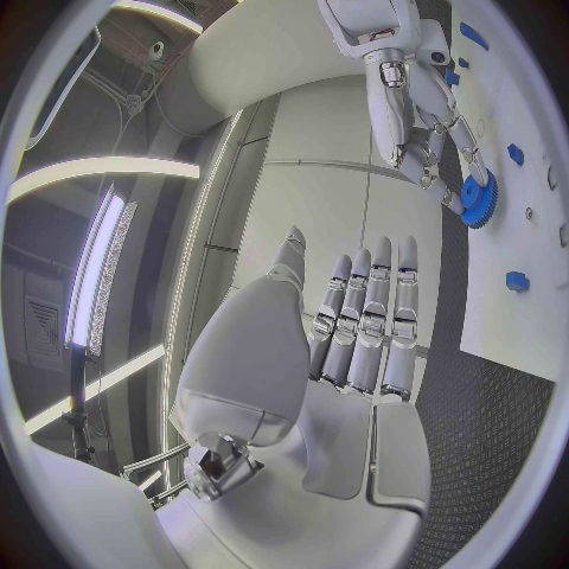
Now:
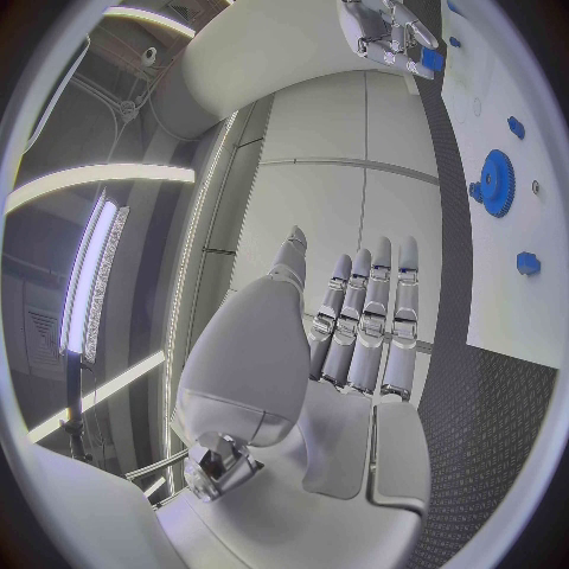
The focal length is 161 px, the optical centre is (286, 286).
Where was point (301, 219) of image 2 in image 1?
[302, 220]
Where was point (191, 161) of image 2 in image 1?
[195, 157]
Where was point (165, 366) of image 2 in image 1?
[164, 360]
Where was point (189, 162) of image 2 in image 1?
[193, 158]
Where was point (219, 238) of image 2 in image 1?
[222, 235]
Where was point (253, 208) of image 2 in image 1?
[256, 206]
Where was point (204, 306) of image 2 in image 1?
[205, 302]
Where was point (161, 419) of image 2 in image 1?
[159, 412]
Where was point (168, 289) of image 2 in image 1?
[170, 284]
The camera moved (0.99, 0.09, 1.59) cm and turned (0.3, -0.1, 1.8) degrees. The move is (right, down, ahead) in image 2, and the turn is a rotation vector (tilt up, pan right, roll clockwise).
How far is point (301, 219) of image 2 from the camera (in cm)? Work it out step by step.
Same point in image 1: (302, 220)
Lens distortion: too large to triangulate
Estimated depth ~ 100.2 cm
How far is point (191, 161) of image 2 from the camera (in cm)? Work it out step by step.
Same point in image 1: (195, 157)
Lens distortion: too large to triangulate
Estimated depth ~ 157.5 cm
